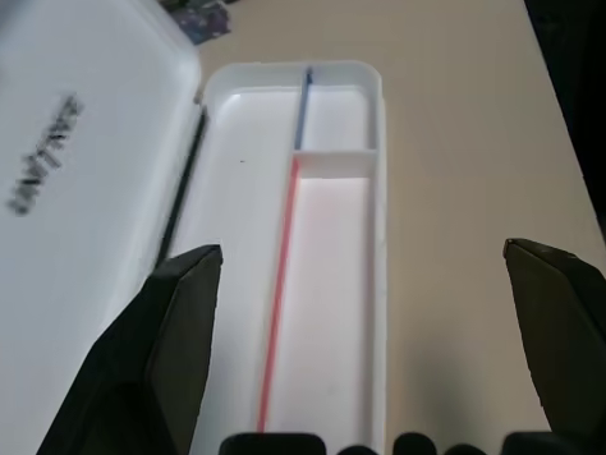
**9 inches — is point (418, 398) closer than that to the camera? Answer yes or no.**
yes

**Need the farther of point (192, 334) and point (416, 267) from the camera.**
point (416, 267)

**What's the camera depth reading for point (240, 87) (inches)? A rough figure will do.**
about 10 inches

